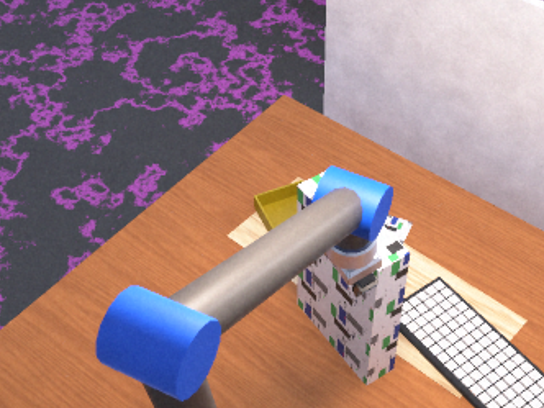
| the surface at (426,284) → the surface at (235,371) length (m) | 0.4 |
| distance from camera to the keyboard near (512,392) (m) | 1.4 |
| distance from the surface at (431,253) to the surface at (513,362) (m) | 0.3 |
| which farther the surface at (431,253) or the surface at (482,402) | surface at (431,253) |
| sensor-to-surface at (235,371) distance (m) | 1.5 |
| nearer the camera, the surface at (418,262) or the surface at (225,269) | surface at (225,269) |
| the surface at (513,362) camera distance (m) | 1.5 |
